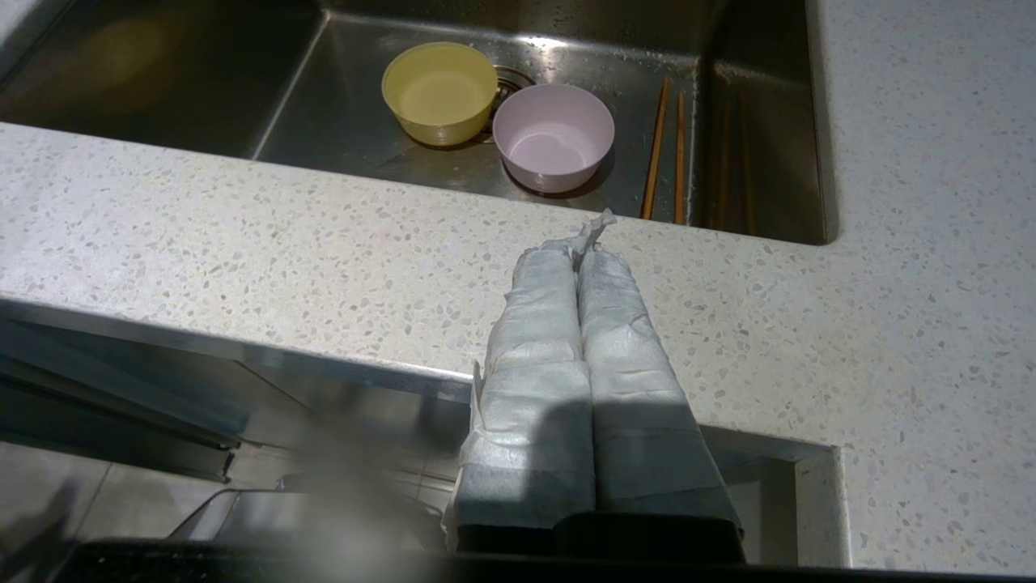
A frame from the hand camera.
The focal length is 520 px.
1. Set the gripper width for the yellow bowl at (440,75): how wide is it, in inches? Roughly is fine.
5 in
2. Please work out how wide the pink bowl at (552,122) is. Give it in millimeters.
121 mm
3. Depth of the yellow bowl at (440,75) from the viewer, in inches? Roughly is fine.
22 in
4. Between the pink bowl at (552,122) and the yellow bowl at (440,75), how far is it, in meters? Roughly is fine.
0.13 m
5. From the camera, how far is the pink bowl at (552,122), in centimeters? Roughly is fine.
56 cm
